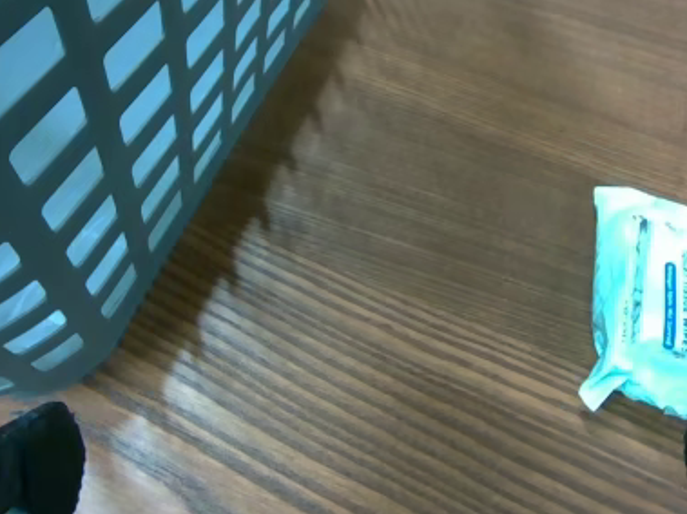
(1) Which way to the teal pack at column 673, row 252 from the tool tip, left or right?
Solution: It's right for the teal pack at column 673, row 252.
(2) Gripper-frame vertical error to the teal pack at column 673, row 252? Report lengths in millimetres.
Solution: It's 62 millimetres down in the gripper's frame.
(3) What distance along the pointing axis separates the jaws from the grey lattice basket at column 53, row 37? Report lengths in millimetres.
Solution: Close to 61 millimetres.
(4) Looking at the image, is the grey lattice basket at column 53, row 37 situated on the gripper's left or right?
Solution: Going by the photo, left.
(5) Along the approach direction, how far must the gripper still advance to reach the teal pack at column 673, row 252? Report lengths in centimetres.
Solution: Roughly 17.4 centimetres ahead of the tips.
